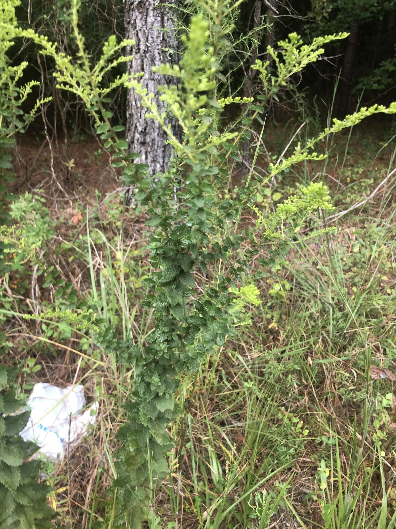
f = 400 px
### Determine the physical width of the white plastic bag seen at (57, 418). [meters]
I'd say 0.250 m.

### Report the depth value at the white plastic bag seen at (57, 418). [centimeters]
Around 135.6 cm.

